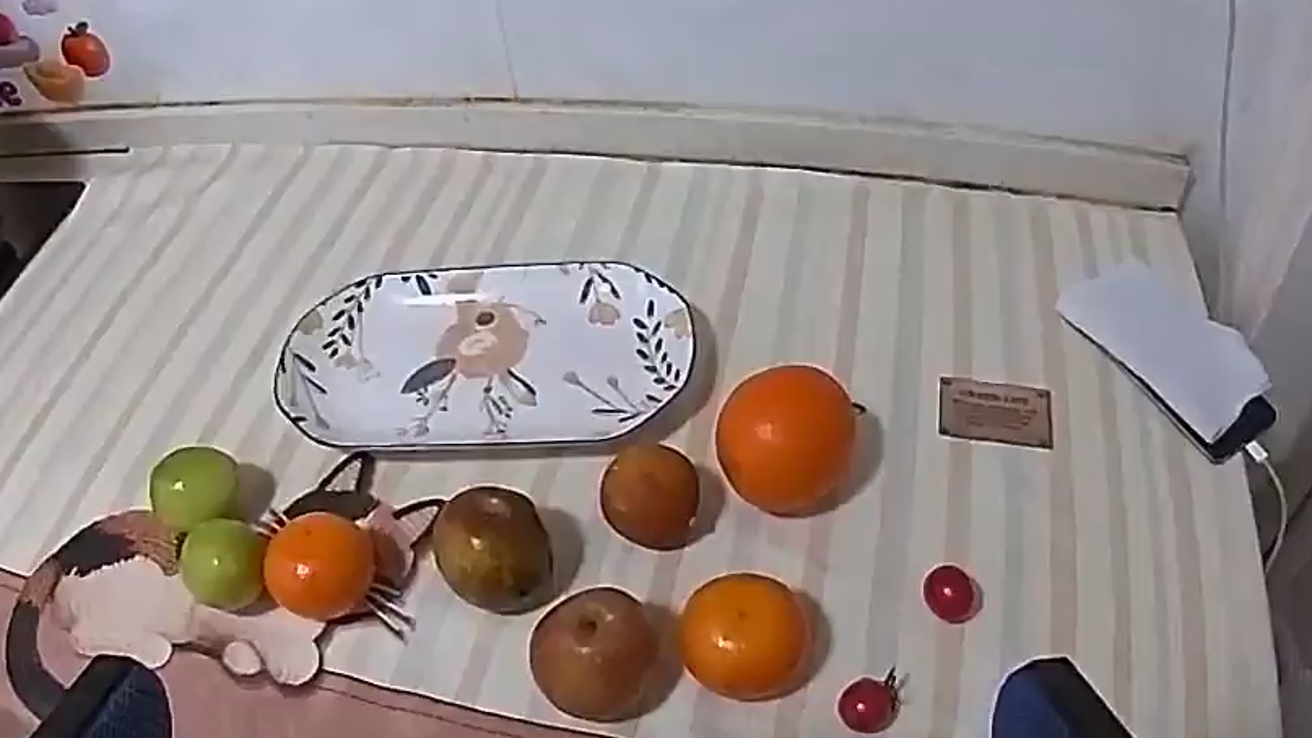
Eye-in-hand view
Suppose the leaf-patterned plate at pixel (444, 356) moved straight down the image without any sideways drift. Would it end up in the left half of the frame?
Yes
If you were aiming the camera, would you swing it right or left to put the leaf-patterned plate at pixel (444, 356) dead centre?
Left
